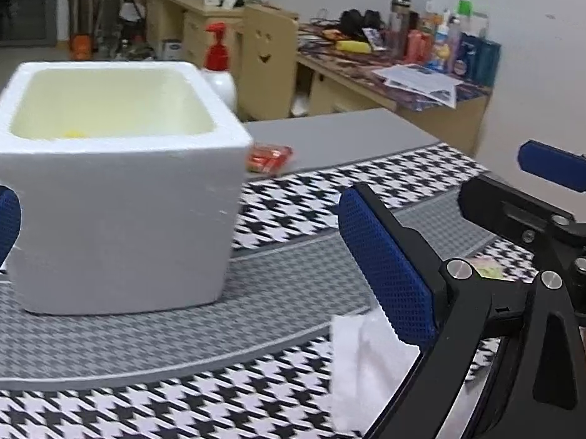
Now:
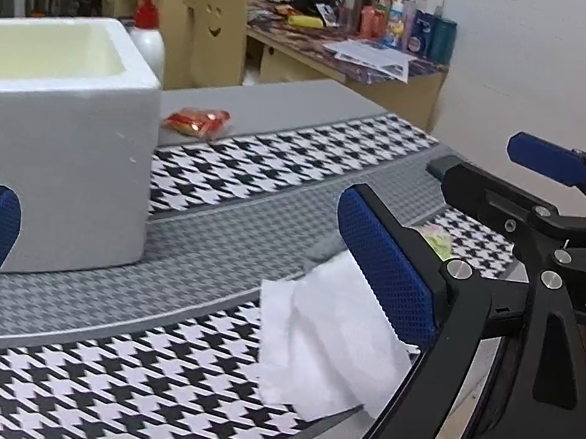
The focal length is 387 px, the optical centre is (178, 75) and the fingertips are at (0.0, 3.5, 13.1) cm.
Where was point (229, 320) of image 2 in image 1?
[302, 354]
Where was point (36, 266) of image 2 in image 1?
[118, 308]
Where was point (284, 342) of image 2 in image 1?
[353, 374]
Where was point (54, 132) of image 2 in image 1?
[149, 188]
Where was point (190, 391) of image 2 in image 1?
[268, 422]
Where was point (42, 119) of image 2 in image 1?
[138, 177]
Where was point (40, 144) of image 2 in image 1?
[133, 199]
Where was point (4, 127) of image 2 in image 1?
[99, 185]
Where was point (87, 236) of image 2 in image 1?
[171, 280]
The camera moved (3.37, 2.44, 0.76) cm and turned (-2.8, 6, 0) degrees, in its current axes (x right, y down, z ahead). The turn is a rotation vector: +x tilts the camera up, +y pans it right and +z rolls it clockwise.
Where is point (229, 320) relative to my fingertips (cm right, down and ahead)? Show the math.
Same point in image 1: (302, 354)
Lens distortion: too large to triangulate
Estimated depth: about 24.2 cm
Right of the camera: about 3.8 cm
Down from the camera: about 18.1 cm
From the fingertips = (right, down, depth) - fingertips = (3.8, 18.1, 24.2) - (0.0, 3.5, 13.1) = (3.8, 14.6, 11.1) cm
Would closing now pinch that exact spot? no
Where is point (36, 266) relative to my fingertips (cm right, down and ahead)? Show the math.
Same point in image 1: (118, 308)
Lens distortion: too large to triangulate
Estimated depth: about 26.1 cm
Right of the camera: about -11.1 cm
Down from the camera: about 15.0 cm
From the fingertips = (right, down, depth) - fingertips = (-11.1, 15.0, 26.1) - (0.0, 3.5, 13.1) = (-11.1, 11.5, 13.0) cm
Would closing now pinch that exact spot? no
